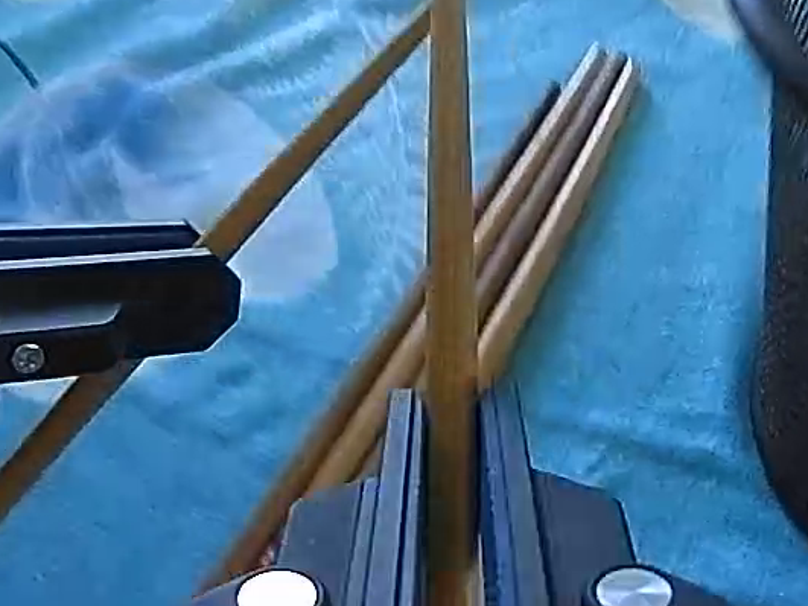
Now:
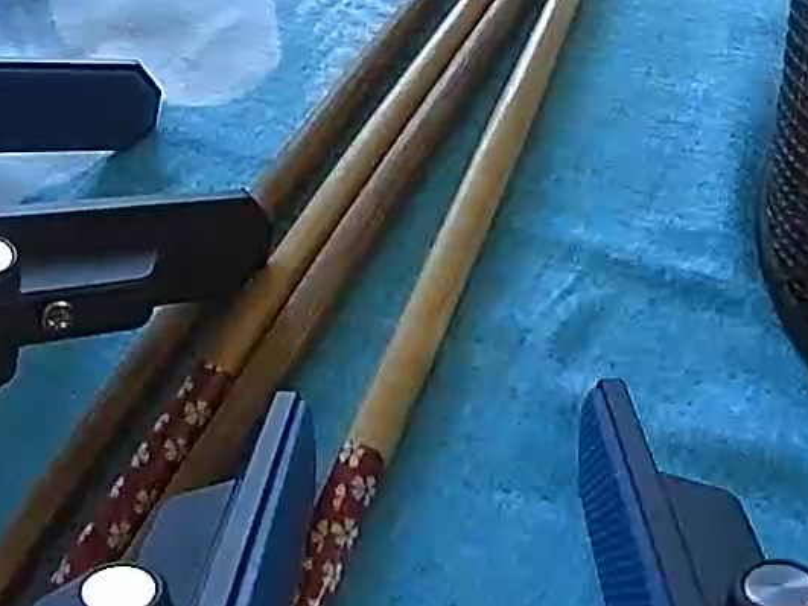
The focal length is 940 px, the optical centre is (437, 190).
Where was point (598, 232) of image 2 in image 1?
[616, 416]
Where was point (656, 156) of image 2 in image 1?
[667, 344]
